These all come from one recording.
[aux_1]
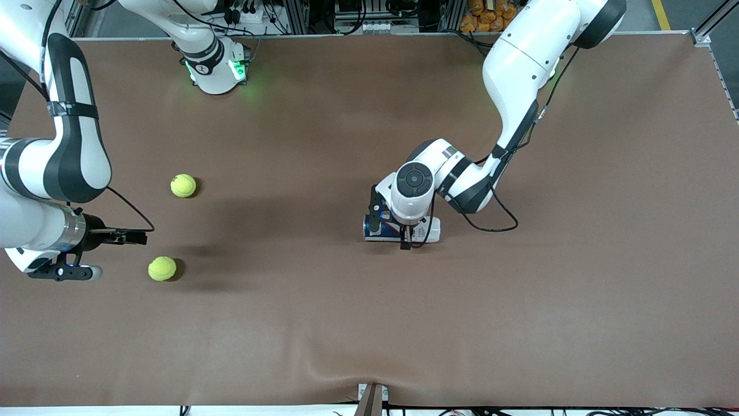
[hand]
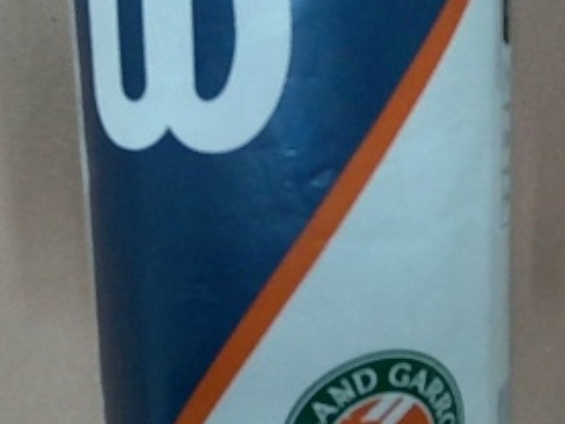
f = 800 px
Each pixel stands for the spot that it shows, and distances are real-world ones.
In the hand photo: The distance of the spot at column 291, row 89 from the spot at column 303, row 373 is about 4 cm.
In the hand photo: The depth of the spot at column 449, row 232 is 11 cm.
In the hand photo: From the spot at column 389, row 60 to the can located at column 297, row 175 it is 2 cm.
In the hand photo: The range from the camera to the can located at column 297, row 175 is 11 cm.
